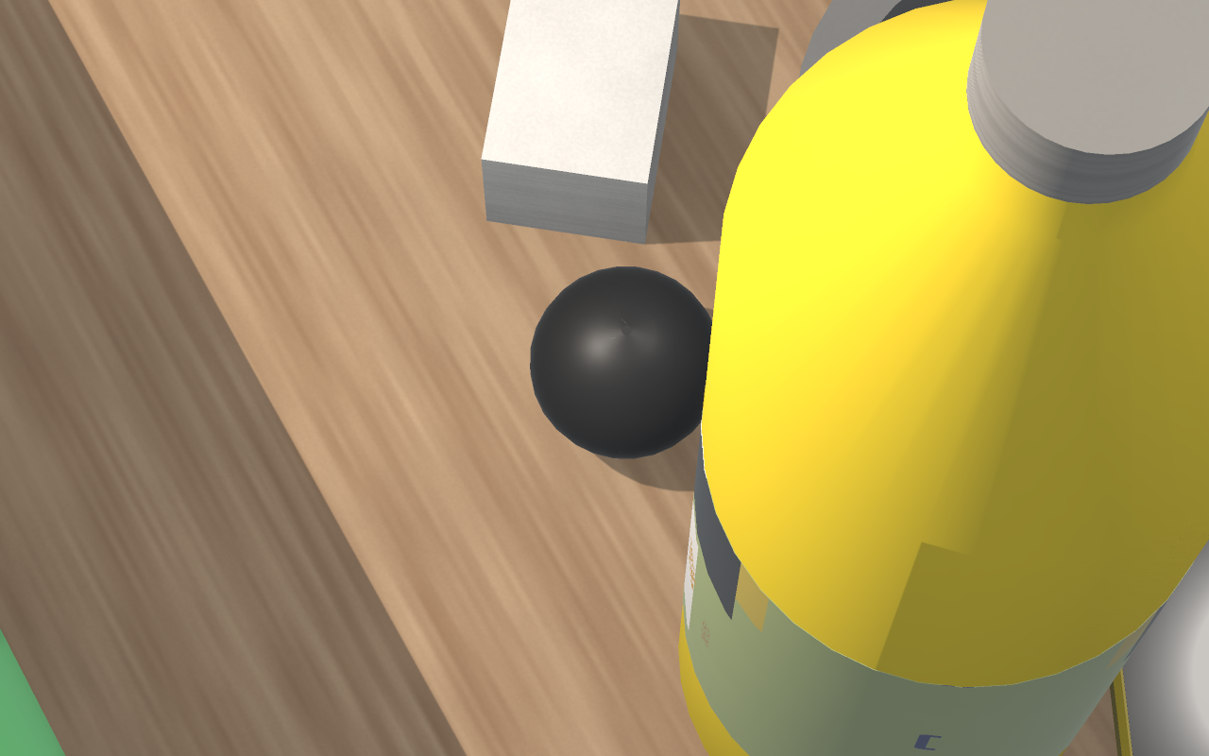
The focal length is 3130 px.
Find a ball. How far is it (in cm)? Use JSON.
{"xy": [622, 362], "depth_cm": 65.4}
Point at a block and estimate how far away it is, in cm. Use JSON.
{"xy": [580, 115], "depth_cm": 67.7}
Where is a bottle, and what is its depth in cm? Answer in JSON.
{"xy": [954, 384], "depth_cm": 42.2}
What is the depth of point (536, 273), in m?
0.703
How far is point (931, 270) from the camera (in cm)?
41.3
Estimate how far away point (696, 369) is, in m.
0.660
